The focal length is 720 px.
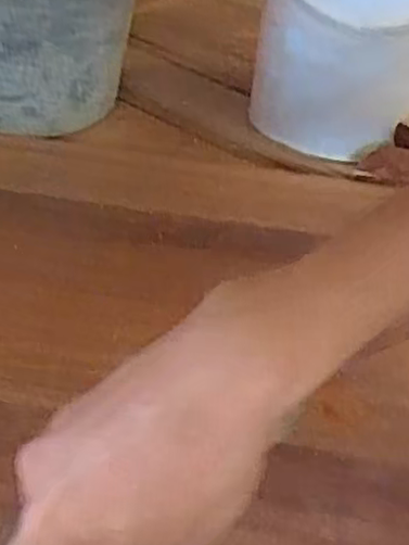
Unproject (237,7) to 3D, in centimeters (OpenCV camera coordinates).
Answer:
(4.8, -35.7, 103.6)

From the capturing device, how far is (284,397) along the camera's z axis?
22.5cm

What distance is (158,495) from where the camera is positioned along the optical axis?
23.0 cm

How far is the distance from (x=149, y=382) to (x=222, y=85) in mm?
650

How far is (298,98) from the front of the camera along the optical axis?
0.665 metres

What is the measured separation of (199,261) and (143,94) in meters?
0.306

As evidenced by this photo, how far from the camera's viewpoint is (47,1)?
605 mm

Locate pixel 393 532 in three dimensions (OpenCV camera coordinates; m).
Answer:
(0.093, 0.128, 0.340)

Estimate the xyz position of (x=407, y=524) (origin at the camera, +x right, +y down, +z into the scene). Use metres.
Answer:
(0.101, 0.126, 0.344)

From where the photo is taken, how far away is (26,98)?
0.675 meters

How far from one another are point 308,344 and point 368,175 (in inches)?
17.44

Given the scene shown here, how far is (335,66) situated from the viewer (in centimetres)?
63.7

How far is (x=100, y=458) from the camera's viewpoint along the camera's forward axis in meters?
0.239

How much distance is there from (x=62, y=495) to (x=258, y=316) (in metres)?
0.091

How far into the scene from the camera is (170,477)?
229mm

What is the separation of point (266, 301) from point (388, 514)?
0.174 m

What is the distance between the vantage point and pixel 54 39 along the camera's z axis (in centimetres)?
64.4
